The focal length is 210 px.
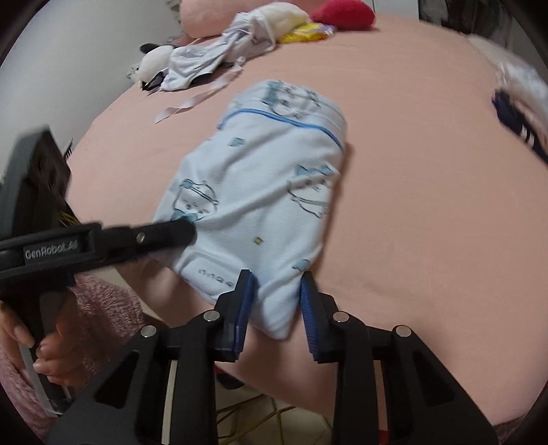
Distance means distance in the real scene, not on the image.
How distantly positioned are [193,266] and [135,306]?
81 millimetres

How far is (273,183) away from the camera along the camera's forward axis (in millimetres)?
116

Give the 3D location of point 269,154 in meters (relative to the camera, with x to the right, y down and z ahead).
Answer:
(-0.002, -0.041, 0.120)

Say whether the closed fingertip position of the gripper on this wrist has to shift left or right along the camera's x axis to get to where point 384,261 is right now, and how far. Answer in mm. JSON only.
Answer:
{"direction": "right", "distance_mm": 63}

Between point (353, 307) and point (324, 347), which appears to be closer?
point (324, 347)

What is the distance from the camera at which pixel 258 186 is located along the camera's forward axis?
115 mm

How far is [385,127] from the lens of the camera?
15.4 cm

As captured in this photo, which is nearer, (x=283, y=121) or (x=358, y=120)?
(x=283, y=121)

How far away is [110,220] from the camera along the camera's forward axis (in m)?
0.19

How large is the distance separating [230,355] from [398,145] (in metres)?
0.18

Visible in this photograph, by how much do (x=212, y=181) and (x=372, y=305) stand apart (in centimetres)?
11.5

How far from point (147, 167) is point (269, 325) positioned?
0.722 feet

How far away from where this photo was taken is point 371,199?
127mm

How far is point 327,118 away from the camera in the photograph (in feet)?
0.41

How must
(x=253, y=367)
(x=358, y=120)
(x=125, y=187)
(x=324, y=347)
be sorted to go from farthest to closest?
(x=125, y=187)
(x=358, y=120)
(x=253, y=367)
(x=324, y=347)

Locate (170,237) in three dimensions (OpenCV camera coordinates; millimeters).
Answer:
(-58, 8, 109)

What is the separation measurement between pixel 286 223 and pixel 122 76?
225.4 centimetres

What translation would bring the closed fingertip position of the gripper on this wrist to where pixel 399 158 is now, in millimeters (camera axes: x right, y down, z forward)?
(97, -86, 6)

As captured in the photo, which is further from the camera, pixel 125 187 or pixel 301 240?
pixel 125 187

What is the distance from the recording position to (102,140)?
35.7 cm

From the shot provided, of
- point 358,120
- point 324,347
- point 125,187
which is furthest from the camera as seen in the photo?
point 125,187

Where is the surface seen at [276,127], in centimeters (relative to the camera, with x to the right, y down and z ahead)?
(0.2, -6.0, 12.2)

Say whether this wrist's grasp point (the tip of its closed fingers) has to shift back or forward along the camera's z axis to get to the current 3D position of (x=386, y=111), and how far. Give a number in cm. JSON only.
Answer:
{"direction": "forward", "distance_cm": 3.4}

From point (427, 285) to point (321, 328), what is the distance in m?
0.07

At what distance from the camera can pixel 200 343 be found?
60 millimetres

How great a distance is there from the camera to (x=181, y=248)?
0.382ft

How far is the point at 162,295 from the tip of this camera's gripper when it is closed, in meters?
0.08
